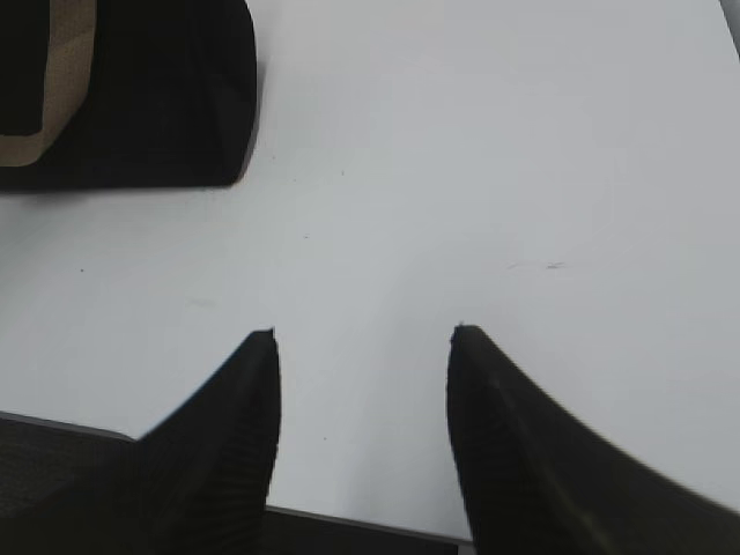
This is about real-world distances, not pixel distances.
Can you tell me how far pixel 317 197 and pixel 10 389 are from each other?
0.22 m

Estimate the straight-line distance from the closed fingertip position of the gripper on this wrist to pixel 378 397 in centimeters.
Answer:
21.3

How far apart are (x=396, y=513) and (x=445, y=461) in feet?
0.12

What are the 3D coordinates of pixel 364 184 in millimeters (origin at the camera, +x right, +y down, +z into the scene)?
(-6, -52, 407)

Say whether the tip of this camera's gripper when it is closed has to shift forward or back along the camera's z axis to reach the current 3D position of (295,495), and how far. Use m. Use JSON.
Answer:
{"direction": "forward", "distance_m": 0.180}

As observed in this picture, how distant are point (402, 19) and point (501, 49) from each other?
91 mm

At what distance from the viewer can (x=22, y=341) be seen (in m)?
0.35

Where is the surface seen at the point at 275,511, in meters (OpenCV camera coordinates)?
(-0.051, 0.135, 0.301)

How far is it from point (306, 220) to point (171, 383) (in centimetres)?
13.6

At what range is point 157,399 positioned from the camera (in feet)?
1.08

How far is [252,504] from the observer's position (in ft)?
0.31

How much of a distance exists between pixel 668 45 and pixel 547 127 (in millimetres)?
144

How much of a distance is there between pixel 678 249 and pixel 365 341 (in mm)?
212

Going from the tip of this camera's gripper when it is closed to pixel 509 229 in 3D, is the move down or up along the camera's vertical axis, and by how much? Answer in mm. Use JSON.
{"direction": "up", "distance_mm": 44}

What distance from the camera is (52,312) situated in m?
0.36

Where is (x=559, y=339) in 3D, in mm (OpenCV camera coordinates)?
(112, 50, 342)

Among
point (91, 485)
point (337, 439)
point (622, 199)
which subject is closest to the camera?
point (91, 485)

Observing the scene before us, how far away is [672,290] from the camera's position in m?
0.36

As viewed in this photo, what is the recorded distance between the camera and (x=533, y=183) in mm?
403

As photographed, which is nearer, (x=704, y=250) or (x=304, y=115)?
(x=704, y=250)

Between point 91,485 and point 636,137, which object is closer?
point 91,485

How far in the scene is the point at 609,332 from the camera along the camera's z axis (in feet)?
1.12

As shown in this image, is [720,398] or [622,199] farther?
[622,199]

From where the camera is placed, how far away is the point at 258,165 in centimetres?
41.8

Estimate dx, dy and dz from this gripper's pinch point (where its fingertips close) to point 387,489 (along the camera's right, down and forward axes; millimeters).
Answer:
(9, 98, 180)

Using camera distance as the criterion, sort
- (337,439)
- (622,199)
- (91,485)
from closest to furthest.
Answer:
1. (91,485)
2. (337,439)
3. (622,199)

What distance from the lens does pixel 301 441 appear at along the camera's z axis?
31.5 centimetres
